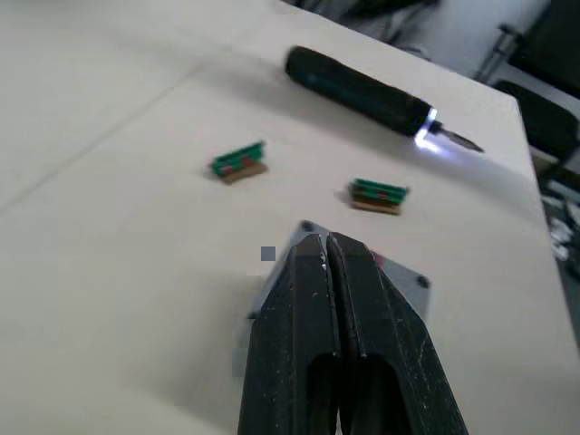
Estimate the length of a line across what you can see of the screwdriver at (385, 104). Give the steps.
True size ≈ 24.6 cm
Edge pixels: (287, 56), (482, 151)
Size in the image = √((482 - 287)² + (151 - 56)²) = 217 px
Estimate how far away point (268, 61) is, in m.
0.440
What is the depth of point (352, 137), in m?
0.352
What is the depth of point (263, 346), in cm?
6.1
